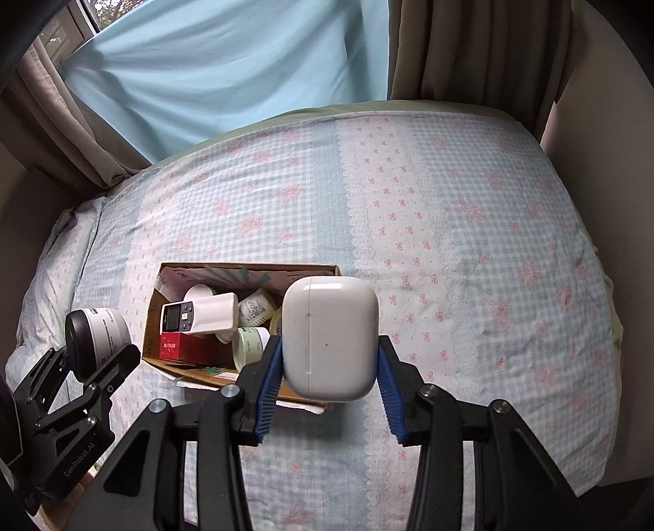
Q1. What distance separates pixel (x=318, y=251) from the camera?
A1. ~17.1 inches

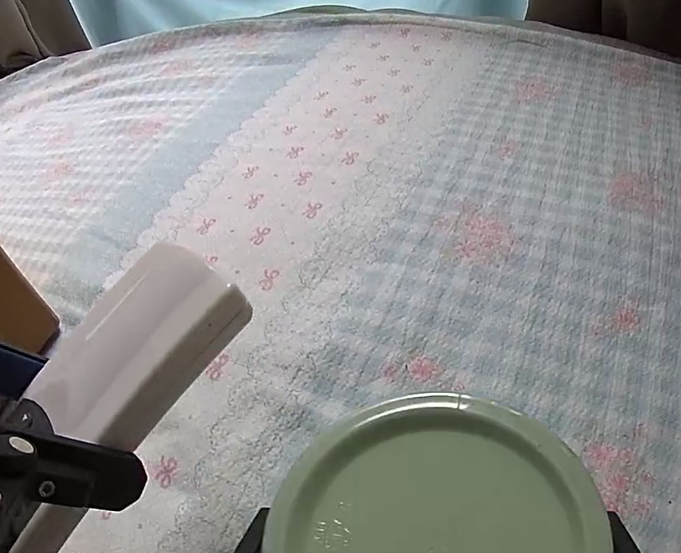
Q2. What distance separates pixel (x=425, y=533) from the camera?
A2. ~3.4 inches

